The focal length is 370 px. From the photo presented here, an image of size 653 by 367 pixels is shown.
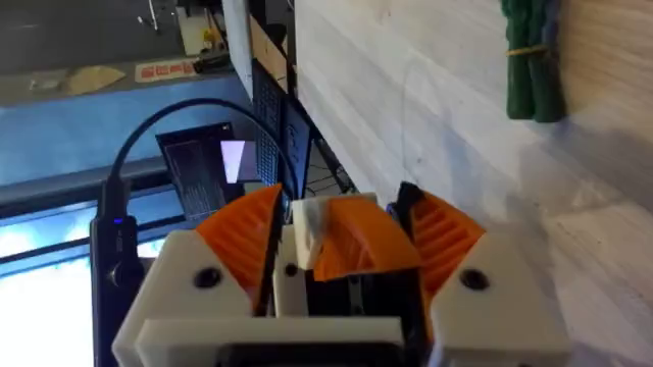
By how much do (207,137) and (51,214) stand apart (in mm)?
2069

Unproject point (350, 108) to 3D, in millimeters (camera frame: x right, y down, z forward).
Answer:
(30, -106, 567)

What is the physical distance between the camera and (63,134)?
284.6cm

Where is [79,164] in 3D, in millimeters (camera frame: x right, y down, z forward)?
(-2035, -109, 3012)

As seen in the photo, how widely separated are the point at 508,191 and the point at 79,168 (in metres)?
3.506

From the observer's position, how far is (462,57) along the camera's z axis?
0.310 metres

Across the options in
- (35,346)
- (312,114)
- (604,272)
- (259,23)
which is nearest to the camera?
(604,272)

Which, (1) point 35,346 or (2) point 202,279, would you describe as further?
(1) point 35,346

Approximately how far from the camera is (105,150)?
303.0 centimetres

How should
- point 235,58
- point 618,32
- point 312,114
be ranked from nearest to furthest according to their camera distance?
1. point 618,32
2. point 312,114
3. point 235,58

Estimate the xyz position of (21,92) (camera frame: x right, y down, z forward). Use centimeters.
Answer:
(-231.7, -64.5, 279.5)

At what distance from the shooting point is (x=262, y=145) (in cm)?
117.0

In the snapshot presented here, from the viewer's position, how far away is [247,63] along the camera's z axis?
224.2 centimetres

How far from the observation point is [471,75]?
30.4cm

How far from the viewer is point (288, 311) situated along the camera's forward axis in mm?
222

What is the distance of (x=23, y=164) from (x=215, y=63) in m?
1.672

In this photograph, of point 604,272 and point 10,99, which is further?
point 10,99

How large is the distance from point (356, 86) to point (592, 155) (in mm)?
349

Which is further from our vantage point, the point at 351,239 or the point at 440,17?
the point at 440,17

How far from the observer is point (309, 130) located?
2.881 feet

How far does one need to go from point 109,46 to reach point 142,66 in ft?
7.647

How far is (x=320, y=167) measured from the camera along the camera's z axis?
9.947ft

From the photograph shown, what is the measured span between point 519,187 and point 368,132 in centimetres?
26.3
